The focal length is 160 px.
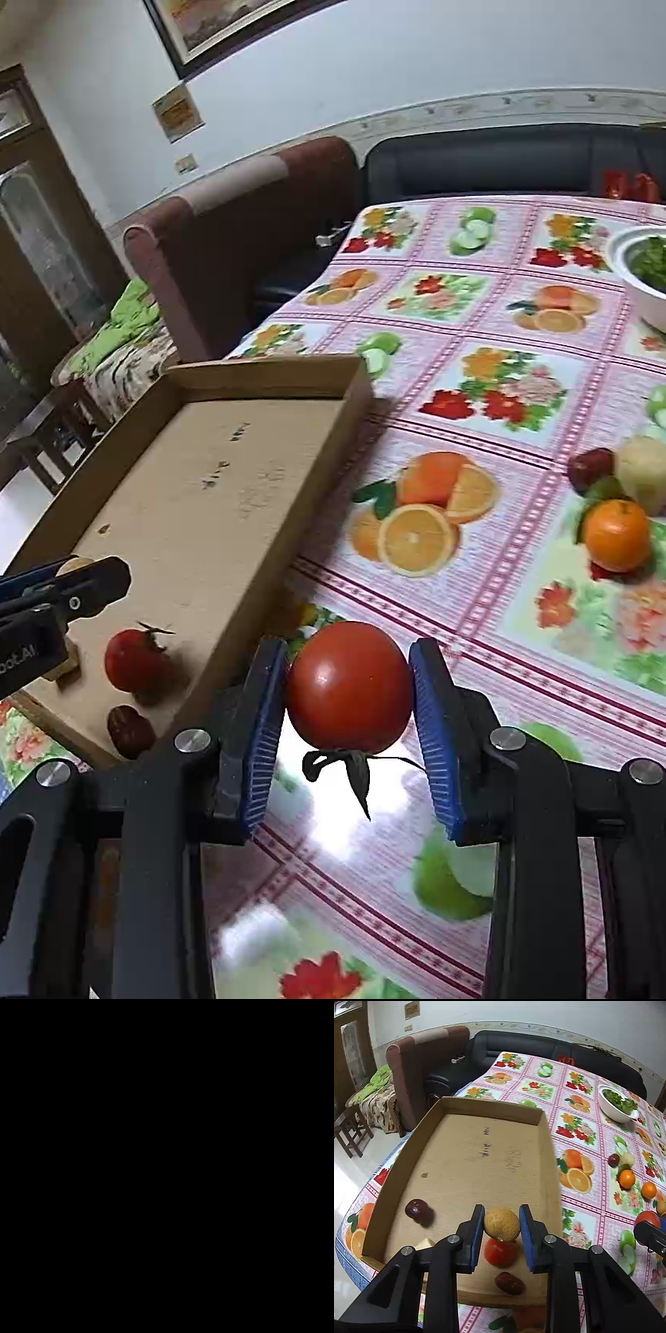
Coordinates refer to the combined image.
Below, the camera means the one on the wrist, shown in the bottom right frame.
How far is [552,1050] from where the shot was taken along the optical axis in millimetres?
1078

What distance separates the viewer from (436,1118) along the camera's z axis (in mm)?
275

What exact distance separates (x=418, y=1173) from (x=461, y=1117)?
14.5 centimetres

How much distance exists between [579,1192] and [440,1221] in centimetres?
20.1

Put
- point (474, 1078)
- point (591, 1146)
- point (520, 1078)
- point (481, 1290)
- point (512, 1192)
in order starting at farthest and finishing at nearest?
point (474, 1078), point (520, 1078), point (591, 1146), point (512, 1192), point (481, 1290)

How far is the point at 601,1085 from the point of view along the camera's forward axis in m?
0.36

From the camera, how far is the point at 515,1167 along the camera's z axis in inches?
9.18

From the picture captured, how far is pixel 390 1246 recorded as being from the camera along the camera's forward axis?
14.4 centimetres

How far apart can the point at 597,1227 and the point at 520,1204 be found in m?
0.12

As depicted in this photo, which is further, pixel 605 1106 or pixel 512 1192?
pixel 605 1106

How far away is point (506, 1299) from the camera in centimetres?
11.7

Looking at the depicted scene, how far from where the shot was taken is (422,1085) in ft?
3.67

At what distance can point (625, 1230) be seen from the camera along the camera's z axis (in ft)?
0.57

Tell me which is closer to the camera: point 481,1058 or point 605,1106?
point 605,1106

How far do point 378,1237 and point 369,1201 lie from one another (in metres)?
0.07

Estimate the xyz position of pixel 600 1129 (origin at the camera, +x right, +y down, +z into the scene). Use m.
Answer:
(0.244, -0.092, 0.319)

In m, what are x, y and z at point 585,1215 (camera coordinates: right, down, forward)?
(0.122, 0.069, 0.195)
